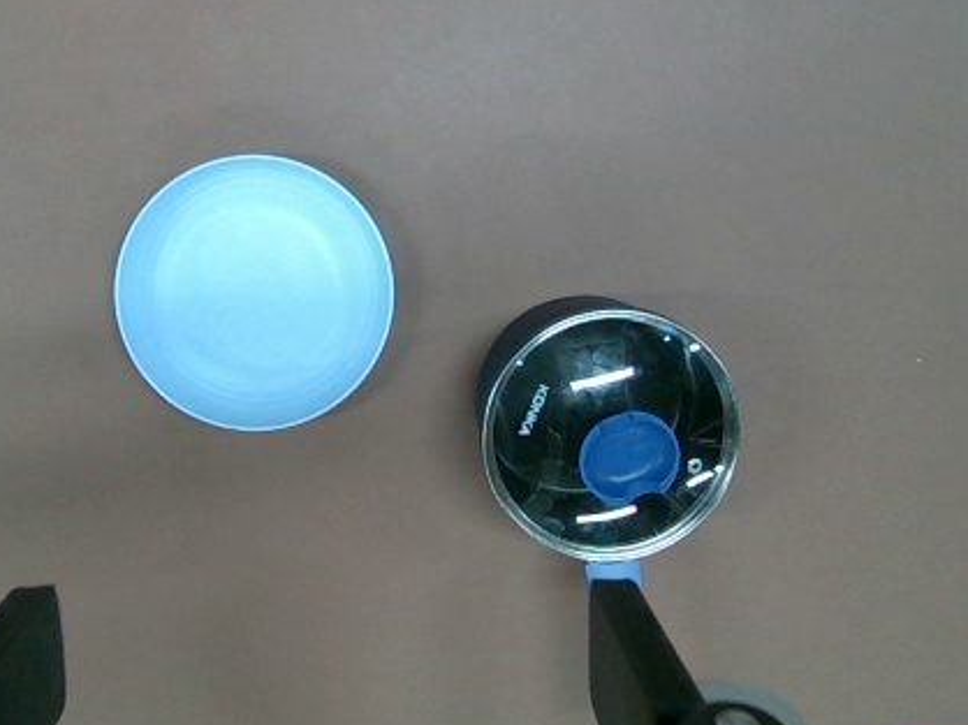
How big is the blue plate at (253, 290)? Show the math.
Real size ≈ 19.8 cm
Edge pixels: (114, 293), (392, 293)
Size in the image = 392 - 114 = 278 px
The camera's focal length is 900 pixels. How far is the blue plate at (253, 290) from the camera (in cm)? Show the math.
Depth = focal length · real size / size in the image = 900 · 19.8 / 278 = 64.1 cm
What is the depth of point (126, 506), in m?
0.678
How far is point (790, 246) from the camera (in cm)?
65.5
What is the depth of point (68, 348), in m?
0.667
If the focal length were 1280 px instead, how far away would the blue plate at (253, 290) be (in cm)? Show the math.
Depth = focal length · real size / size in the image = 1280 · 19.8 / 278 = 91.2 cm
